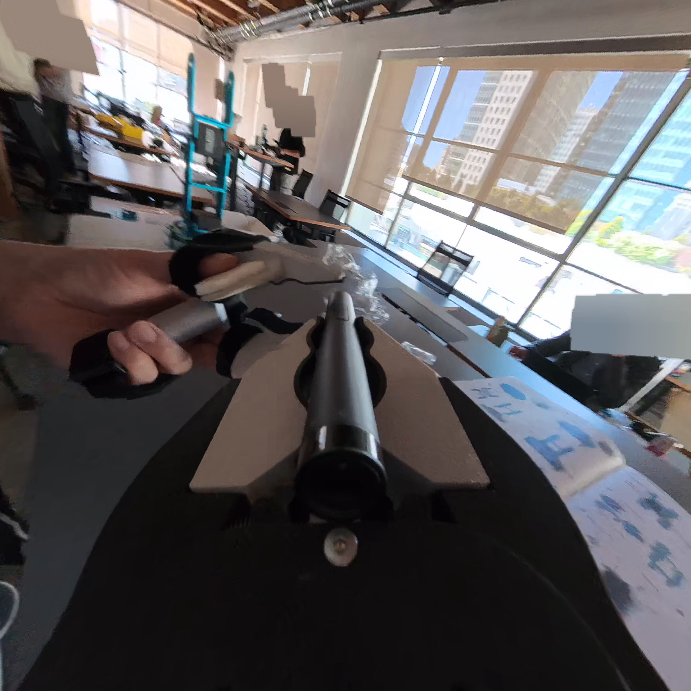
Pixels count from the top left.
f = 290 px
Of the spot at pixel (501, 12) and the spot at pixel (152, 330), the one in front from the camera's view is the spot at pixel (152, 330).
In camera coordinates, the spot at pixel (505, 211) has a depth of 3.39 m.
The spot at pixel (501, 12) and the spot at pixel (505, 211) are 1.91 m apart.
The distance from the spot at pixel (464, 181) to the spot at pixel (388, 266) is 2.02 m.
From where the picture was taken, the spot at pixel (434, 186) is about 4.01 m away.
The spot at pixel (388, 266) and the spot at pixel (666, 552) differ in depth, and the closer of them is the spot at pixel (666, 552).
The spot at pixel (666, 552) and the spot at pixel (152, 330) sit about 0.55 m from each other.
